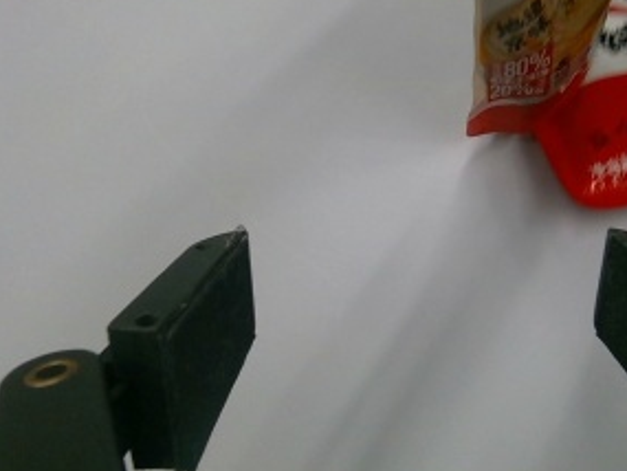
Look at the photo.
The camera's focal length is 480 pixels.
[request] Find the distance between the pouch seen at (533, 34) and the spot at (320, 313). In cm, please. Number only.
[reply] 12.7
[request] Find the distance between the spot at (564, 377) and the camera. In cm, please. Number only.
[reply] 16.0
[request] Between the spot at (423, 423) and the spot at (320, 313), which is nearer the lens?
[reply] spot at (423, 423)
[request] Quick one: depth of the pouch seen at (533, 34)? In cm, please. Number only.
[reply] 15.1
